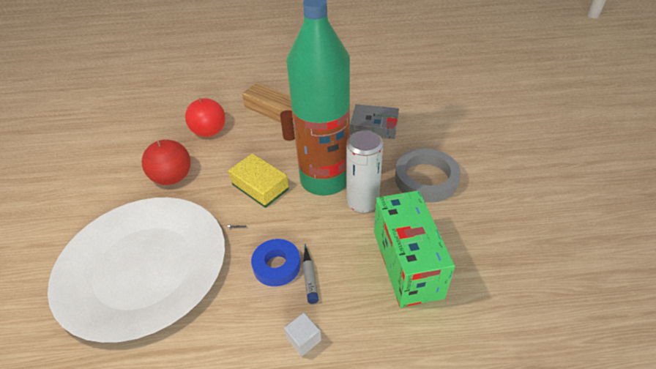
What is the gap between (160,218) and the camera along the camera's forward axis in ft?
2.309

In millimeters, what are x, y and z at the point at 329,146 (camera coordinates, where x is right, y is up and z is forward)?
(2, 58, 661)

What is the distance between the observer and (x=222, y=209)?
2.378 feet

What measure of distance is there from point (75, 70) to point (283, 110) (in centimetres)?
59.0

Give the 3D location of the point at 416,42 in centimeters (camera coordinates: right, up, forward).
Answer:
(22.2, 35.4, 108.9)

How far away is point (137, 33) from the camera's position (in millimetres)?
1176

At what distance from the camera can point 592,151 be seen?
0.793 meters

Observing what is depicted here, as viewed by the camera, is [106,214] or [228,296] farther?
[106,214]

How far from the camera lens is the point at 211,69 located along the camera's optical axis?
1.033m

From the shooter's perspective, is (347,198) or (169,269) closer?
(169,269)

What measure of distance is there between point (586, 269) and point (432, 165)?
11.34 inches

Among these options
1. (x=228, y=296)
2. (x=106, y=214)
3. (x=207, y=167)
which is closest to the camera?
(x=228, y=296)

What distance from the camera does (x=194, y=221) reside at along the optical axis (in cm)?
69.2

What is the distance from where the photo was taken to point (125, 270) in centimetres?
64.3

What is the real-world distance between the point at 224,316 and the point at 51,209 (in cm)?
38.4

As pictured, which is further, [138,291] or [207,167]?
[207,167]

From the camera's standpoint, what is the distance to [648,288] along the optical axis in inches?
23.58

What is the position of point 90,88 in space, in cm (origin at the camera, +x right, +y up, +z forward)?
(-54.1, 21.8, 99.3)

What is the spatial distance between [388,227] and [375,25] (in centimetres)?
75.3

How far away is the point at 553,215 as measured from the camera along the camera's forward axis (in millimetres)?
693

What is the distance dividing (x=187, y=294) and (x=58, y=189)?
0.357 m

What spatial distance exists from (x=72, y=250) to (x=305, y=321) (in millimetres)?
380

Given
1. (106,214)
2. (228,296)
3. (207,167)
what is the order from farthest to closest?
(207,167) → (106,214) → (228,296)
